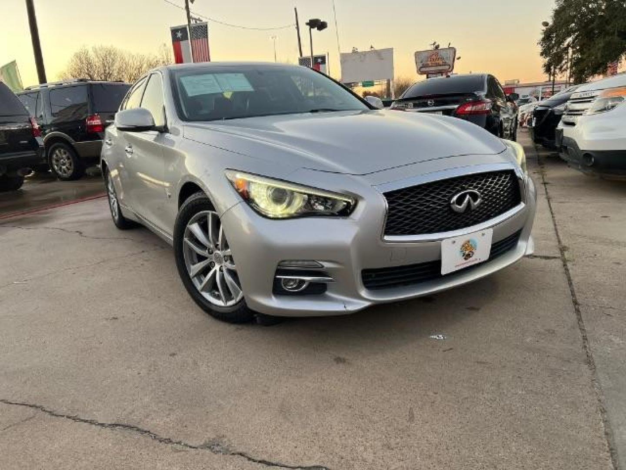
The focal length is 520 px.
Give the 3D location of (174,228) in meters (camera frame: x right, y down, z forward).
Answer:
(-0.83, -0.04, 3.13)

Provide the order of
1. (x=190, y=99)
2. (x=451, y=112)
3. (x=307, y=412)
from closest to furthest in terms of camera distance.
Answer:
(x=307, y=412), (x=190, y=99), (x=451, y=112)

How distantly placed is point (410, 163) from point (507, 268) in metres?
1.29

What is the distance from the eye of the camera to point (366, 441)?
1.92m

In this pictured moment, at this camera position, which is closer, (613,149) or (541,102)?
(613,149)

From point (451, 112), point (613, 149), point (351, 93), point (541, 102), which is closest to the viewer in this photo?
point (351, 93)

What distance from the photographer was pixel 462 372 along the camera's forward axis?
2.32 metres

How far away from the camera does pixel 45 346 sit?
2838 millimetres

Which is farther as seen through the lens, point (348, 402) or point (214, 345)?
point (214, 345)

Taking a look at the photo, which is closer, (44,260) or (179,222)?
(179,222)

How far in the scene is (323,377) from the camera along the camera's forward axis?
2355mm

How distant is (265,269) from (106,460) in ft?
3.25

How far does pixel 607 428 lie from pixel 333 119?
2.21m

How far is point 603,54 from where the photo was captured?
3444 cm

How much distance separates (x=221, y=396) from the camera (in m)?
2.26

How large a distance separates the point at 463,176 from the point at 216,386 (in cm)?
153

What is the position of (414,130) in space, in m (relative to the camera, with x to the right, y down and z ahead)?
(0.58, -0.60, 2.98)

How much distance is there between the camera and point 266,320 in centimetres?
270

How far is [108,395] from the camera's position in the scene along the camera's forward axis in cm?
231

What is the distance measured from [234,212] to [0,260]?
3.18 metres

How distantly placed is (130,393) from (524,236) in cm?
224

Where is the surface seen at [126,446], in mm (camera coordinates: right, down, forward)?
(-702, 797, 1965)

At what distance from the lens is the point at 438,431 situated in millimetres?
1944
